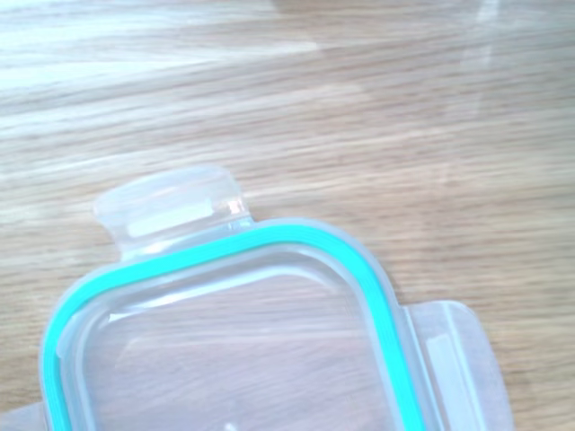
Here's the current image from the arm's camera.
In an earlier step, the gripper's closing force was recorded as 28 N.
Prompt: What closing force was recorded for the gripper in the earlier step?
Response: 28 N.

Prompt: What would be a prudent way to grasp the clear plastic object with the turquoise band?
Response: Grip it gently by its rim.

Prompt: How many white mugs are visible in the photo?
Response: None.

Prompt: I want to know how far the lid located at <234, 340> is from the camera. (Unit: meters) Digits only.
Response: 0.191

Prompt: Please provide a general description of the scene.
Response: A clear plastic lid with a turquoise band around its rounded edge lies on a surface with a wood-grain pattern. Translucent flaps project from its sides, and part of it extends beyond the bottom of the view. The image is somewhat blurry, with bright light toward the upper left.

